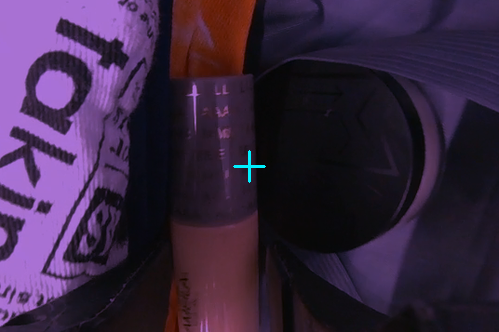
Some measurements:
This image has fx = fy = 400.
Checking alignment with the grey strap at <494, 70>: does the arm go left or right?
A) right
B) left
A
